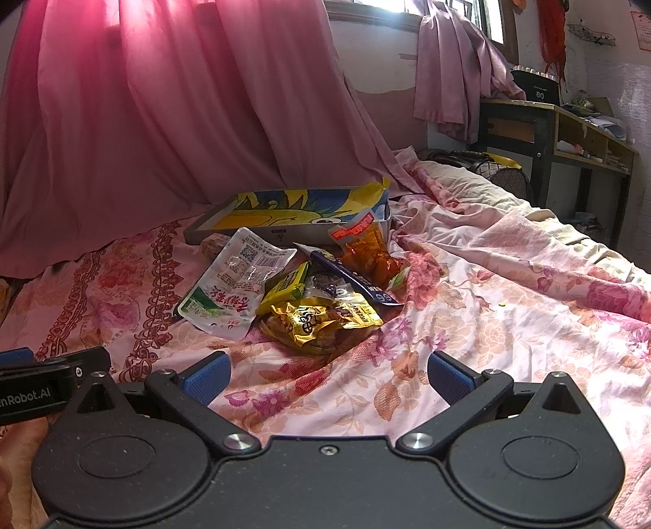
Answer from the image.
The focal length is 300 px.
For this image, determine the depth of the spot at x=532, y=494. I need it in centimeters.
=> Roughly 3 centimeters
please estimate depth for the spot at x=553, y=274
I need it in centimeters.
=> Roughly 35 centimeters
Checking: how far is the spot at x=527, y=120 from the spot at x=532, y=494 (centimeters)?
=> Roughly 105 centimeters
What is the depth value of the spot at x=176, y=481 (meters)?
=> Roughly 0.04 meters
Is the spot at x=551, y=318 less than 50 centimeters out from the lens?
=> Yep
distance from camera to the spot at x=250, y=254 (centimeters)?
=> Roughly 41 centimeters
